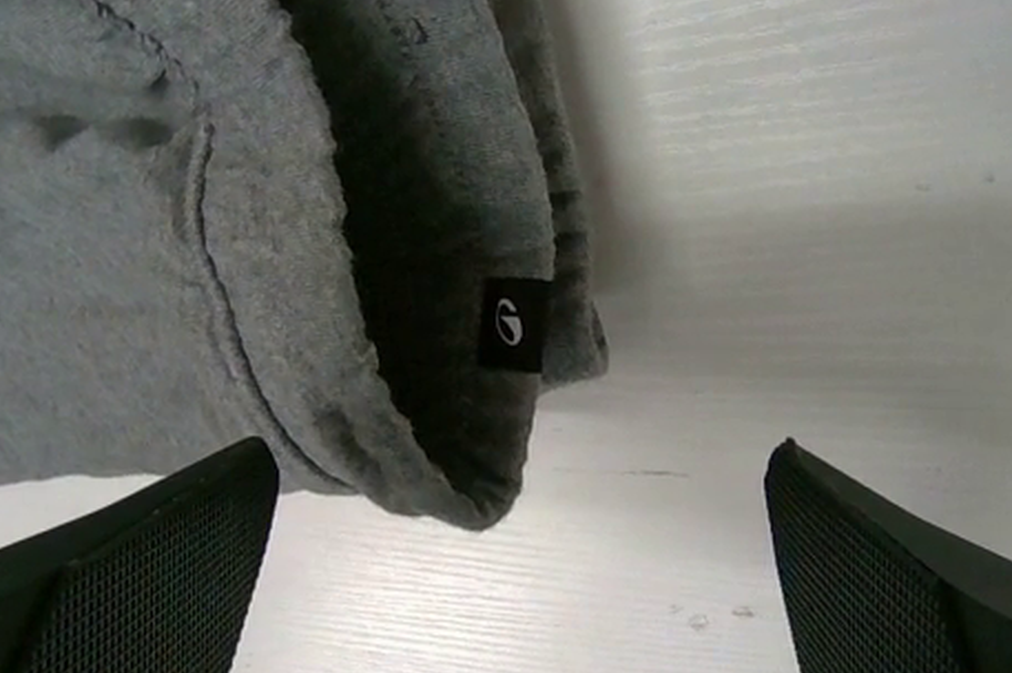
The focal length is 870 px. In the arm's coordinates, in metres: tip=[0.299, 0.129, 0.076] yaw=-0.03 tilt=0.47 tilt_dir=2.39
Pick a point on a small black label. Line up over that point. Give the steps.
Small black label: pixel (514, 324)
Spot straight below the gripper: (596, 327)
Error right in the picture ≈ -0.012 m
Error up in the picture ≈ 0.006 m
Picture right, in the arm's axes = (cos(yaw), sin(yaw)) = (cos(-0.03), sin(-0.03)) = (1.000, -0.030)
Picture up, in the arm's axes = (-sin(yaw), cos(yaw)) = (0.030, 1.000)
Move = error right · picture right + error up · picture up = -0.012 · (1.000, -0.030) + 0.006 · (0.030, 1.000) = (-0.012, 0.006) m
Goal = tip + move = (0.299, 0.129) + (-0.012, 0.006) = (0.287, 0.135) m
Distance to move = √((-0.012)² + 0.006²) = 0.013 m
Lined up before the move (within 0.02 m)? 0.013 < 0.02, so yes
